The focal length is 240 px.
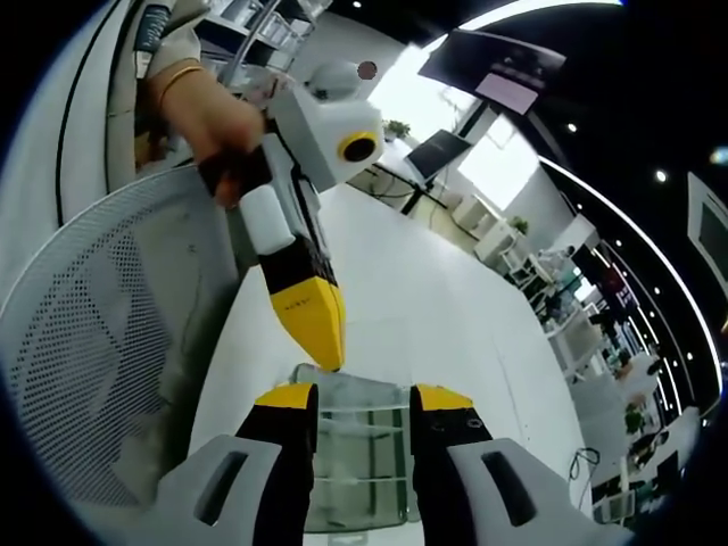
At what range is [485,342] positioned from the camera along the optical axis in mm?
509

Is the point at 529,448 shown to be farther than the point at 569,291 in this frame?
No

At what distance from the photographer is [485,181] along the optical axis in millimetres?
4379

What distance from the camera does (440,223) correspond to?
12.804ft

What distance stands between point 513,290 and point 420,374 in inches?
35.84

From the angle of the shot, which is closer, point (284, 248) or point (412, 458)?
point (284, 248)

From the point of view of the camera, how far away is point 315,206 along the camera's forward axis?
0.557ft

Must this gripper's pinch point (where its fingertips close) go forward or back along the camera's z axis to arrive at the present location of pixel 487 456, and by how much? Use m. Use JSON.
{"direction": "back", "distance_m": 0.078}

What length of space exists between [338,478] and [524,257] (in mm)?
3708

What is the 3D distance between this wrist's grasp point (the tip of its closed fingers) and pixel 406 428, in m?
0.149

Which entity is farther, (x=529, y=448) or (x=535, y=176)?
(x=535, y=176)

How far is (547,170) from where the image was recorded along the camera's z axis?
13.068ft

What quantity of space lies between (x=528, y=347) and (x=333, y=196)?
0.782 m

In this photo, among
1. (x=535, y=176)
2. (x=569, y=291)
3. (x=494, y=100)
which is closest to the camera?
(x=494, y=100)

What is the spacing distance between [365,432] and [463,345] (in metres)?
0.310

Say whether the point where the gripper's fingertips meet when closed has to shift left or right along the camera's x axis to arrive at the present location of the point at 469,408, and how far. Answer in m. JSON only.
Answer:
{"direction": "right", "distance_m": 0.035}

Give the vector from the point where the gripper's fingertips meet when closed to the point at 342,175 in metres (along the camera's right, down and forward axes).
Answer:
(-0.020, -0.136, 0.037)

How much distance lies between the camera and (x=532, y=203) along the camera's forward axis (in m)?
4.442

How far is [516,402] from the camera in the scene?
1.364ft

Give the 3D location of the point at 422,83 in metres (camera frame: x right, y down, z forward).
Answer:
(1.070, -3.605, 3.281)

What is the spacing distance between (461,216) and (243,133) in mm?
4812

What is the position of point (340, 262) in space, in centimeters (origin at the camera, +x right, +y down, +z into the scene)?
(-4.3, -2.8, 42.4)

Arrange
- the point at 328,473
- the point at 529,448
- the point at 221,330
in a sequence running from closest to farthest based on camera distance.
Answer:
the point at 328,473
the point at 221,330
the point at 529,448

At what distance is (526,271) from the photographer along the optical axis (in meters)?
3.018

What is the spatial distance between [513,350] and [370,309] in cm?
48.7

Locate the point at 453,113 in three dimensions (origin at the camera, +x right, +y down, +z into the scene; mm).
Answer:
(1686, -3145, 3570)

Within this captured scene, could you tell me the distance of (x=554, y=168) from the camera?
3768 millimetres
